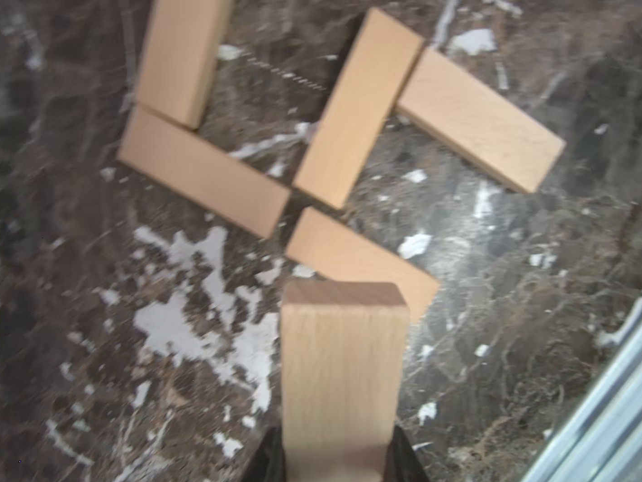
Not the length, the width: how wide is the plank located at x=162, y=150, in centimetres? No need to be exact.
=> 3 cm
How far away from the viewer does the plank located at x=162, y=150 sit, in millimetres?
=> 162 mm
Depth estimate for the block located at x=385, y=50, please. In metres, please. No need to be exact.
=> 0.15 m
